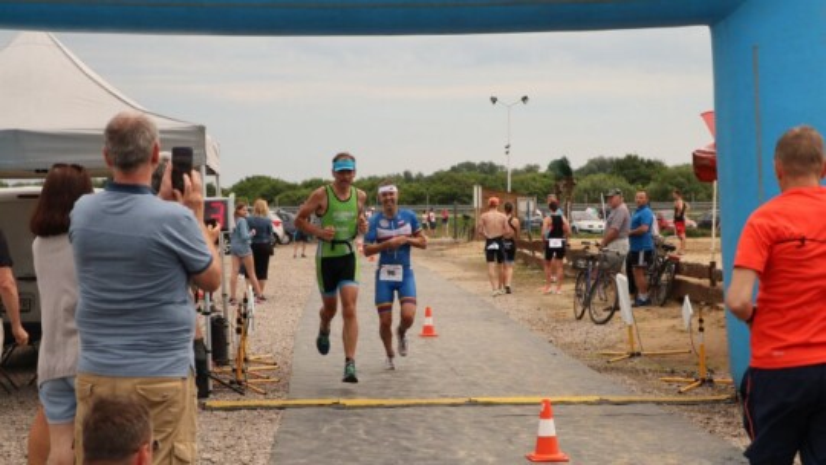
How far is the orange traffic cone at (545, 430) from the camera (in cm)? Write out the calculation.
Edges: (543, 399), (562, 462)
Actual size: about 40.2 cm
Apparent size = sqrt((562 - 543)^2 + (462 - 399)^2) = 66 px
Focal length: about 1150 px
Distance = focal length * actual size / apparent size = 1150 * 40.2 / 66 = 700.5 cm
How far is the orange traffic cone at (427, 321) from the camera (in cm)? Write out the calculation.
Edges: (428, 306), (428, 337)
Actual size: about 39.4 cm
Apparent size = 337 - 306 = 31 px
Distance = focal length * actual size / apparent size = 1150 * 39.4 / 31 = 1461.6 cm
